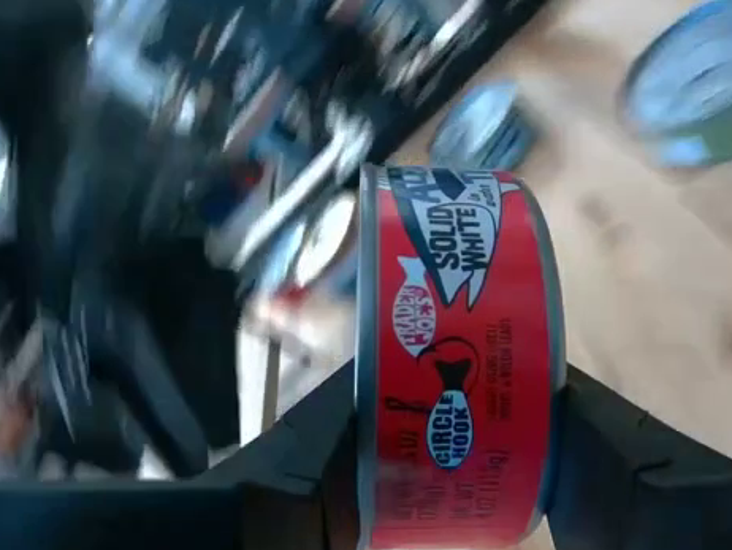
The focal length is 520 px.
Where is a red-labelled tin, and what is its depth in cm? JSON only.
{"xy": [458, 351], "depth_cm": 7.9}
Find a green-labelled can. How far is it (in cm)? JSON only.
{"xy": [723, 84], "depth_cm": 23.6}
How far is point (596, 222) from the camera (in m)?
0.292
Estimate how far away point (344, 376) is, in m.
0.091
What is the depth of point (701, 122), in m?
0.237
